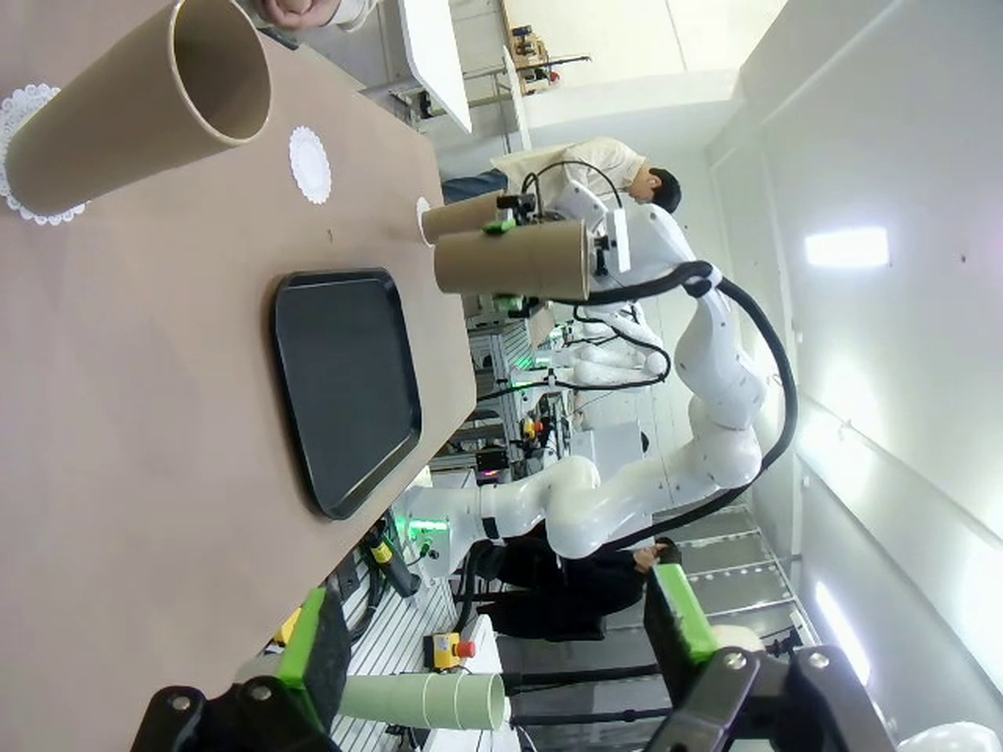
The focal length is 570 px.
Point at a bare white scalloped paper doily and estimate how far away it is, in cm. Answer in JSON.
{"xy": [307, 157], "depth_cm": 60.9}
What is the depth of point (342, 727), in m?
0.729
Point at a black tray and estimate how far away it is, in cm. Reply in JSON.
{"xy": [342, 351], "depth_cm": 65.0}
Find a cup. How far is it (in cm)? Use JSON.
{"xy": [179, 93], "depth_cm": 19.2}
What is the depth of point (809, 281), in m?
3.455
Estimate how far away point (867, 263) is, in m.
2.630
